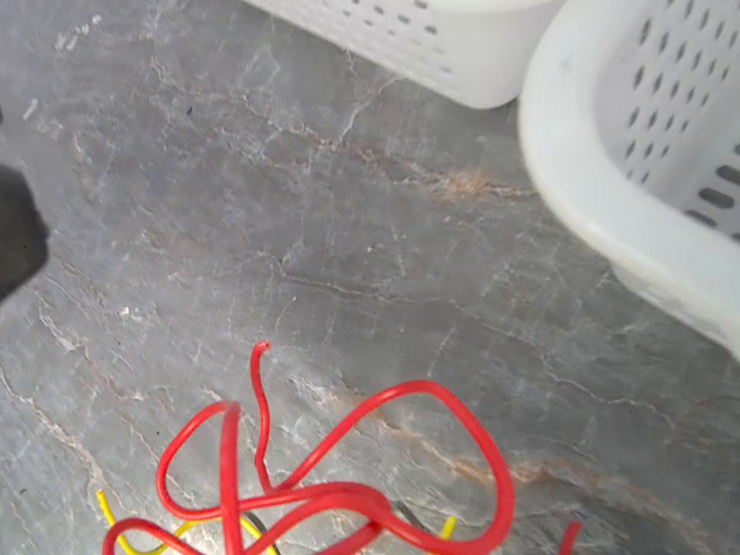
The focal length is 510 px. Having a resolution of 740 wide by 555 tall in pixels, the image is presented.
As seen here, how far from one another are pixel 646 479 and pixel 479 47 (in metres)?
0.147

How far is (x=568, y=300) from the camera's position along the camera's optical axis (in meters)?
0.220

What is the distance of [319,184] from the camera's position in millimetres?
250

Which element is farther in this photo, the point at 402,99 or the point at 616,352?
the point at 402,99

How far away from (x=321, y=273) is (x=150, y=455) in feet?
0.378

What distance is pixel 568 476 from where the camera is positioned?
0.200 meters

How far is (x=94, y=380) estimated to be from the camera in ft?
0.770

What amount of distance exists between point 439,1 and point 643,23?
0.046 metres

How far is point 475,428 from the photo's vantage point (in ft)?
0.664

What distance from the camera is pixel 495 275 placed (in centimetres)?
22.6

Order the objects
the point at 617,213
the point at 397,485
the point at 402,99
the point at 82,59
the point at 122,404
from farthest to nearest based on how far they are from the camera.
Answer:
the point at 82,59, the point at 402,99, the point at 122,404, the point at 397,485, the point at 617,213

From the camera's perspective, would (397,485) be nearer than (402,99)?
Yes

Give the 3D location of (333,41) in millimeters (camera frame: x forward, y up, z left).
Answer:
(257, 105, 21)

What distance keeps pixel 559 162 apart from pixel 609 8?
0.114 ft

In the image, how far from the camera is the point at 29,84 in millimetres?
305

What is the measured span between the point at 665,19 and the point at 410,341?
121 millimetres

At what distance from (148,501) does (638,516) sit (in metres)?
0.192

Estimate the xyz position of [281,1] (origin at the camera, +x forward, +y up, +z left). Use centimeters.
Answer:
(23.8, 11.6, 4.2)

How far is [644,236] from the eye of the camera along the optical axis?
0.379 feet

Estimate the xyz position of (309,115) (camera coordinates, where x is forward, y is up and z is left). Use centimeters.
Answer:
(26.3, 7.5, 3.3)

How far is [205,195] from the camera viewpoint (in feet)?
0.845

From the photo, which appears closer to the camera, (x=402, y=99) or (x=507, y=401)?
(x=507, y=401)

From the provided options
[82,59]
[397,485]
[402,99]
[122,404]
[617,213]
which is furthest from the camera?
[82,59]
